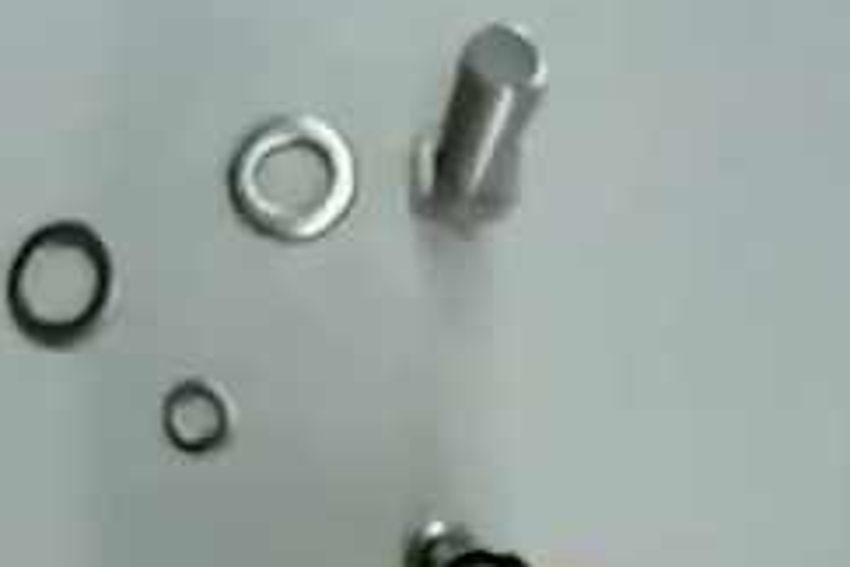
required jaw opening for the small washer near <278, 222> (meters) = 0.035
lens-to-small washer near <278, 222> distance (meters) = 0.199
